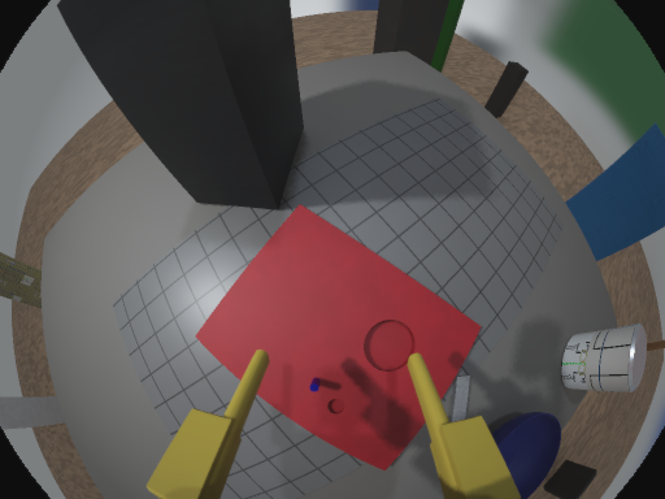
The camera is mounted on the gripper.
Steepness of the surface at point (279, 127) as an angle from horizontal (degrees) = 90 deg
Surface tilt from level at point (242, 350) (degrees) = 0 deg
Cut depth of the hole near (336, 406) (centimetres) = 0.5 cm
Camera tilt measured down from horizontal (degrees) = 71 deg
